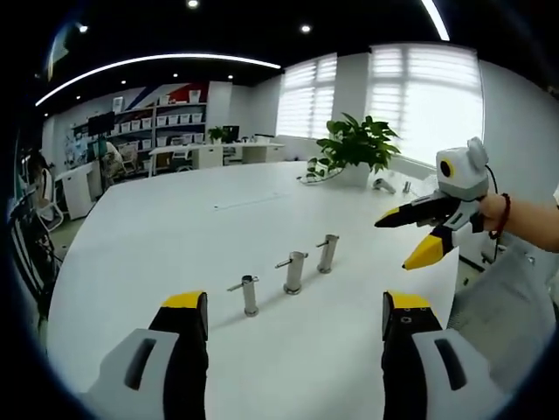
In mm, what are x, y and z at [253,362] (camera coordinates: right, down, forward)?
(-42, 159, 148)

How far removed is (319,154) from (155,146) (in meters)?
4.073

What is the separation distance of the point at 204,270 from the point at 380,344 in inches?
11.09

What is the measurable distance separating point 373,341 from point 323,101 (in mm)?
3600

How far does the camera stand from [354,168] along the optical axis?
0.867 metres

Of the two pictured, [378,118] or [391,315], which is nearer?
[391,315]

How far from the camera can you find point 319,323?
0.677ft

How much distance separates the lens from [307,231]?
426mm

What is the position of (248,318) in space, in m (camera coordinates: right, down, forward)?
(-0.056, 0.132, 0.204)

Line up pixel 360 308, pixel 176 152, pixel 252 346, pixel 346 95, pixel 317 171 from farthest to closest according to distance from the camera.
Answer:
pixel 176 152 → pixel 346 95 → pixel 317 171 → pixel 360 308 → pixel 252 346

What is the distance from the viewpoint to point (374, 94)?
2.141m

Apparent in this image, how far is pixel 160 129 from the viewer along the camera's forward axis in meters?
3.494

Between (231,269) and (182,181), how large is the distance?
0.637 m

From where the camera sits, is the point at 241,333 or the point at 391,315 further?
the point at 241,333

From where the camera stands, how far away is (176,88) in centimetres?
344.4

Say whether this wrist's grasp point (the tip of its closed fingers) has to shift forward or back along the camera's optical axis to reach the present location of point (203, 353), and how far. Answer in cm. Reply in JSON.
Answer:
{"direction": "back", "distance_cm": 5.5}

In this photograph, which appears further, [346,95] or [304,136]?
[304,136]

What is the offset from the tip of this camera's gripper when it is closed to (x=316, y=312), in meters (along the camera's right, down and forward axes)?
(0.029, 0.074, 0.107)

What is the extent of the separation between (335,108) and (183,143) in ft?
12.807

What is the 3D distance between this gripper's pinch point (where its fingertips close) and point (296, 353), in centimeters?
10.9

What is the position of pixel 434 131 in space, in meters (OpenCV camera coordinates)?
(1.758, -1.016, 1.626)

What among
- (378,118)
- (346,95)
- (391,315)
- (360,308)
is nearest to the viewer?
(391,315)

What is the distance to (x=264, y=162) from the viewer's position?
3.312 meters

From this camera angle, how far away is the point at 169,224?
382 millimetres

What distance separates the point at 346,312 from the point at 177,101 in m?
5.616

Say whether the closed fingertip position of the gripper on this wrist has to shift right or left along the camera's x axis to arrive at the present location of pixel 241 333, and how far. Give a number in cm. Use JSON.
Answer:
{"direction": "left", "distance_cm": 6.4}

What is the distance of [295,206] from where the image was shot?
560 millimetres
